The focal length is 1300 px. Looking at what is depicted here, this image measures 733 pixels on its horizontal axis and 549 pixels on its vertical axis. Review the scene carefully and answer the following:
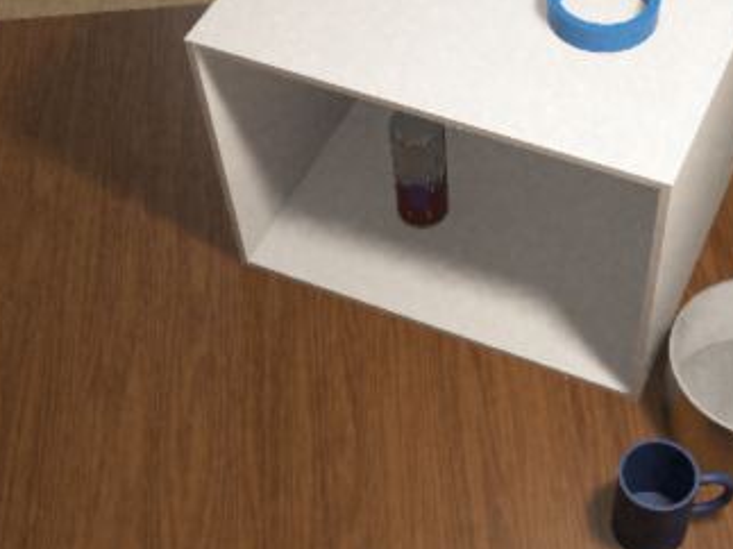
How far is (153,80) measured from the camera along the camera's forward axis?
1.507 metres

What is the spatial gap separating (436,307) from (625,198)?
0.237m

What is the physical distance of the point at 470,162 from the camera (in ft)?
4.529

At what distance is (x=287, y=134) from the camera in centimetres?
131.4

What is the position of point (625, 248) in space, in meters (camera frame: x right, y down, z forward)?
(0.260, -0.026, 1.293)

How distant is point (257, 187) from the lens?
50.76 inches

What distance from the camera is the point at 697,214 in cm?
116.8

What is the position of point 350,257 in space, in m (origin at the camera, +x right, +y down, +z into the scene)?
(-0.015, -0.017, 1.315)

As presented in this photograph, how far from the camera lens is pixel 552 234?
131.2 centimetres

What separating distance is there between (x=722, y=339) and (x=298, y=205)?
17.88 inches

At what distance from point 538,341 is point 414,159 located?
0.691 feet

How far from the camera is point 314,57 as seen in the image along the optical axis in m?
1.066

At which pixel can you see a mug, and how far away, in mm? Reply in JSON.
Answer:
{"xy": [661, 484], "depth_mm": 1116}

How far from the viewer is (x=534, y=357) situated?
1.223 meters
